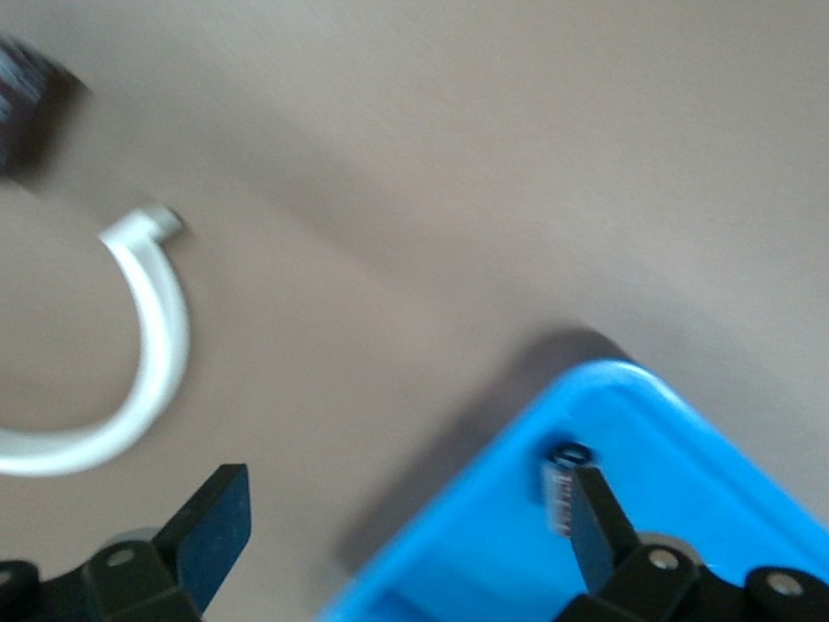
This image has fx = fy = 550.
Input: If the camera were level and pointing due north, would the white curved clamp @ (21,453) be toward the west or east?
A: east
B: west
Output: B
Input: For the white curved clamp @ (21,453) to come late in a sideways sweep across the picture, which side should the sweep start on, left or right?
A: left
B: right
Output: B
